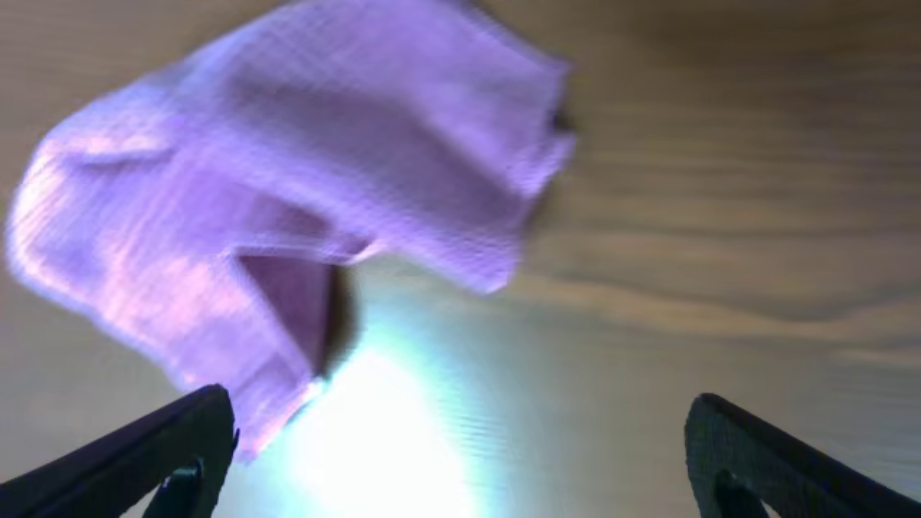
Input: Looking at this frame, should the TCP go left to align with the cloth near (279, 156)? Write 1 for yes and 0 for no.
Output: 1
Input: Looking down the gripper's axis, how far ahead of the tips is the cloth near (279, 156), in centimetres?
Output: 11.8cm
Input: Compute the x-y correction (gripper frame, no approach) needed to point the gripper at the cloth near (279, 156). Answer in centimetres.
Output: 7.3cm left; 3.0cm up
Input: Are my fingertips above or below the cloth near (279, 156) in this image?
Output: below
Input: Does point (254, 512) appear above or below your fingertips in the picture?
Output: below
